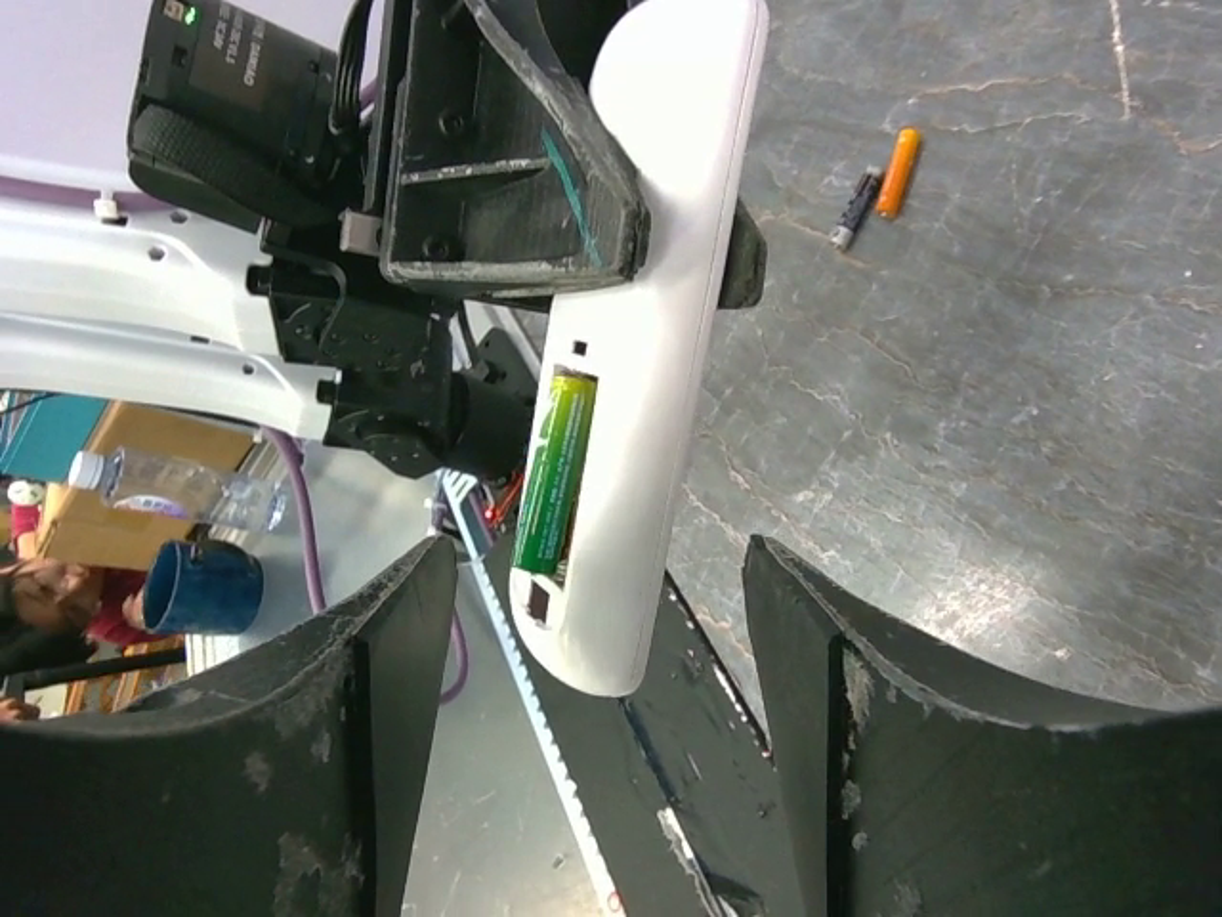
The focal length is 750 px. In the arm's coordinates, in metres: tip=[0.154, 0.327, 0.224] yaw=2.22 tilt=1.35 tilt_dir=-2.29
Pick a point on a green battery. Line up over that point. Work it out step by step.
Green battery: pixel (545, 520)
Where the gripper would land: (596, 551)
Offset right in the picture ≈ -0.012 m
Offset up in the picture ≈ 0.009 m
Picture right, in the arm's axes = (cos(yaw), sin(yaw)) = (cos(2.22), sin(2.22)) = (-0.605, 0.797)
Picture up, in the arm's axes = (-sin(yaw), cos(yaw)) = (-0.797, -0.605)
Move = offset right · picture right + offset up · picture up = -0.012 · (-0.605, 0.797) + 0.009 · (-0.797, -0.605) = (0.000, -0.015) m
Target = tip + move = (0.154, 0.327) + (0.000, -0.015) = (0.154, 0.312) m
Distance to move = √(0.000² + (-0.015)²) = 0.015 m
Lined up before moving (within 0.02 m)? 0.015 < 0.02, so yes
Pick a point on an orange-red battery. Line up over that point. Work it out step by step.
Orange-red battery: pixel (905, 151)
Where the gripper would land: (596, 551)
Offset right in the picture ≈ 0.022 m
Offset up in the picture ≈ 0.234 m
Picture right, in the arm's axes = (cos(yaw), sin(yaw)) = (cos(2.22), sin(2.22)) = (-0.605, 0.797)
Picture up, in the arm's axes = (-sin(yaw), cos(yaw)) = (-0.797, -0.605)
Move = offset right · picture right + offset up · picture up = 0.022 · (-0.605, 0.797) + 0.234 · (-0.797, -0.605) = (-0.200, -0.124) m
Target = tip + move = (0.154, 0.327) + (-0.200, -0.124) = (-0.046, 0.203) m
Distance to move = √((-0.200)² + (-0.124)²) = 0.235 m
Lined up before moving (within 0.02 m)? 0.235 ≥ 0.02, so no
